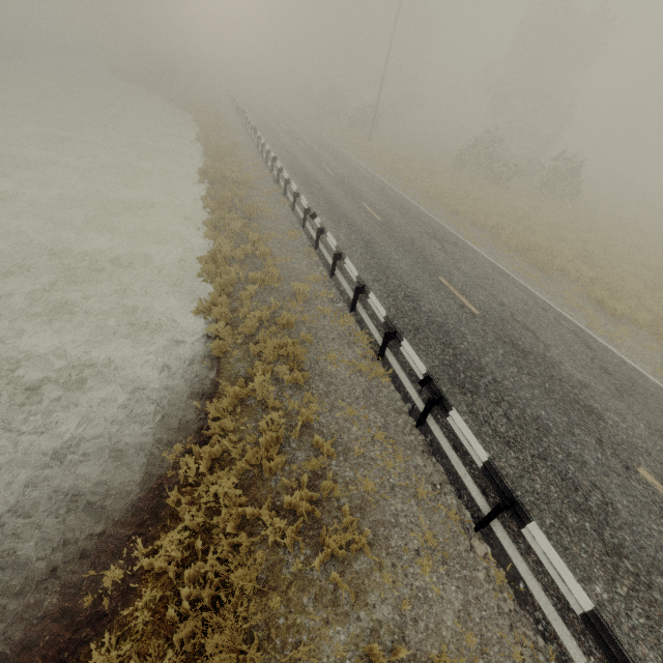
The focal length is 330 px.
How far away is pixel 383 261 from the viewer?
12195 millimetres

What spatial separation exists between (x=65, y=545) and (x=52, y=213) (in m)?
13.4

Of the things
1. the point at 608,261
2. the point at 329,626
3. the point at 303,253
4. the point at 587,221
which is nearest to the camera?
the point at 329,626

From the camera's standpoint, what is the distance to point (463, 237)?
16.1 meters

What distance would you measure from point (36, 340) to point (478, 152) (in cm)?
3123

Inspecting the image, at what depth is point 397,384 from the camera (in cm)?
766

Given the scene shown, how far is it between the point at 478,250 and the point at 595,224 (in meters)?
11.4

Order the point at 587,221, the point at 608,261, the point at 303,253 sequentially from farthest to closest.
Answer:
the point at 587,221
the point at 608,261
the point at 303,253

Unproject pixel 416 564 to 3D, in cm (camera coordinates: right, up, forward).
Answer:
(127, -347, 494)

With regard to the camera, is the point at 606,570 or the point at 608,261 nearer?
the point at 606,570

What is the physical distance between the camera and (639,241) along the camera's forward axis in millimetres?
19234

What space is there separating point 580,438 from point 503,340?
10.3ft

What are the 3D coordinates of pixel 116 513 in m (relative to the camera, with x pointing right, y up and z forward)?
(-3.31, -2.80, 5.11)

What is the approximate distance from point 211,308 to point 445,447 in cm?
634

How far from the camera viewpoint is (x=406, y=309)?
994cm

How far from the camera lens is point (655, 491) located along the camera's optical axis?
6.20 metres

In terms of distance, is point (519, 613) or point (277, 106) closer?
point (519, 613)

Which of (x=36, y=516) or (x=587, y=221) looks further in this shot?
(x=587, y=221)

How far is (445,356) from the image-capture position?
8461 mm

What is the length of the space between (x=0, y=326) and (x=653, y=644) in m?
13.5

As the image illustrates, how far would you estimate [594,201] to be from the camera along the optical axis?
86.3ft
